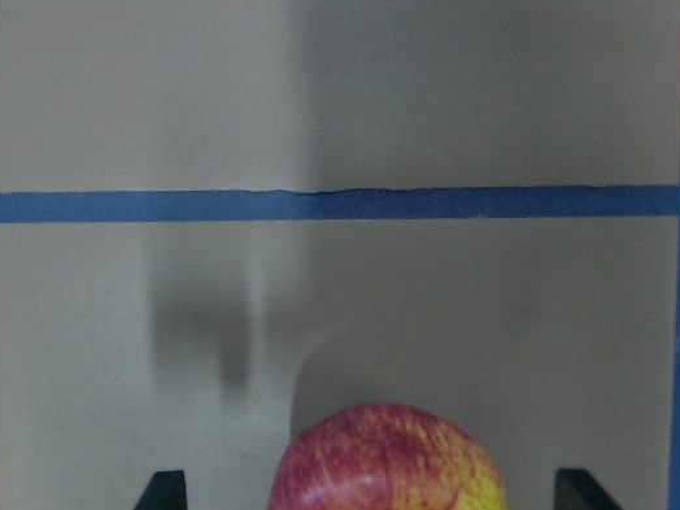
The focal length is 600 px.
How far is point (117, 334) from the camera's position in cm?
19.6

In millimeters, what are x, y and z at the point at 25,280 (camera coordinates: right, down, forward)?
(-103, 8, 194)

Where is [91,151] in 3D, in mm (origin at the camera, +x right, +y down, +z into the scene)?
(-80, -33, 192)

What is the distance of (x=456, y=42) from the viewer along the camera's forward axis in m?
0.192

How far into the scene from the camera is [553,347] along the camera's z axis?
0.199m

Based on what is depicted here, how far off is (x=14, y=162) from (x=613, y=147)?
0.193 m

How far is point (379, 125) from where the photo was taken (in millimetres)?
193

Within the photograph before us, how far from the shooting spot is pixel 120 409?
19.8cm

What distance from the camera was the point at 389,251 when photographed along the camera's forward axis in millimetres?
196

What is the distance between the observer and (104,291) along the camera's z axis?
0.640ft

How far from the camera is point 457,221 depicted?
0.642 feet

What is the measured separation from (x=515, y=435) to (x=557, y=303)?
0.152ft

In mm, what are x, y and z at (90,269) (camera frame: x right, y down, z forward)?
(-82, 5, 194)

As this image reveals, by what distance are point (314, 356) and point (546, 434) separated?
0.082 meters

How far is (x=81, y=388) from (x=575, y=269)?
0.550 ft

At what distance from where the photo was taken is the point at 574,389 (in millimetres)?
200

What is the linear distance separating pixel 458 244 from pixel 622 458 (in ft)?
0.300

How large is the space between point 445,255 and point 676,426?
0.319ft
